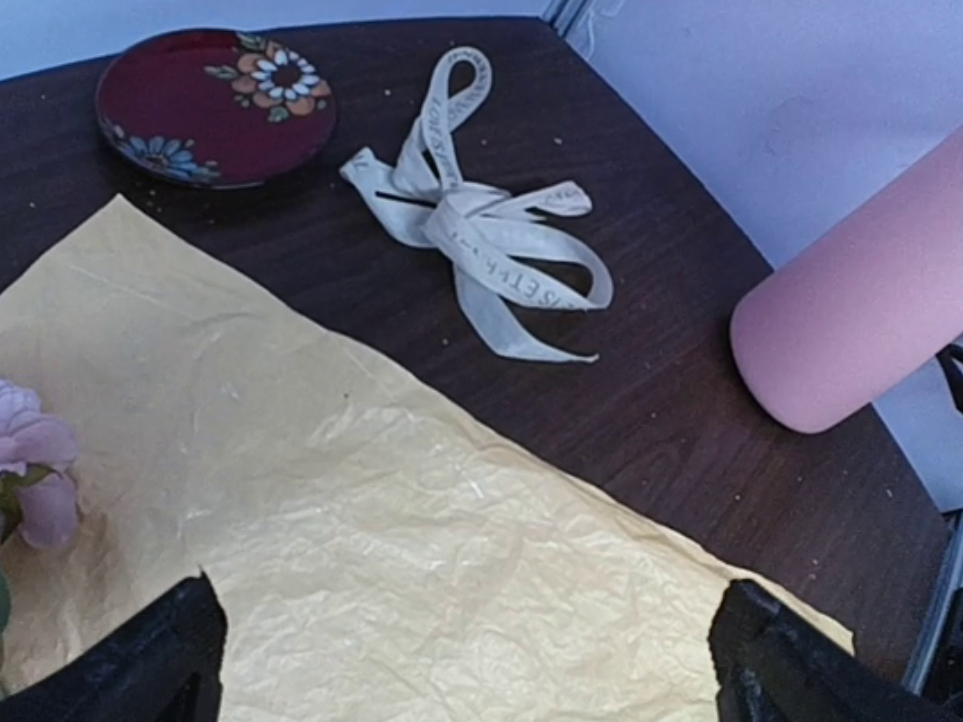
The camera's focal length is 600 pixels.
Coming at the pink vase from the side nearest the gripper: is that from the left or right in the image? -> left
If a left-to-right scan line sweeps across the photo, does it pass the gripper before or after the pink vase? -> before
